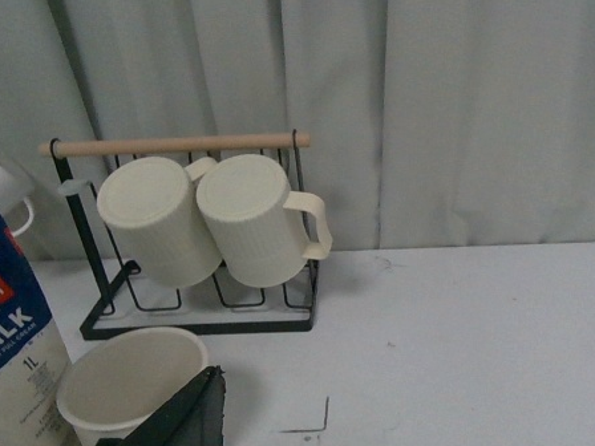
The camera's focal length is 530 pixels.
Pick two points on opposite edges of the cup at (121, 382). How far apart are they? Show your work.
True size ~ 9.4 cm
Edge pixels: (69, 422), (189, 332)
Size in pixels = sqrt((189 - 69)**2 + (422 - 332)**2) = 150 px
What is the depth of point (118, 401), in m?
0.390
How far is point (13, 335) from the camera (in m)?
0.305
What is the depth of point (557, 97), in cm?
53.5
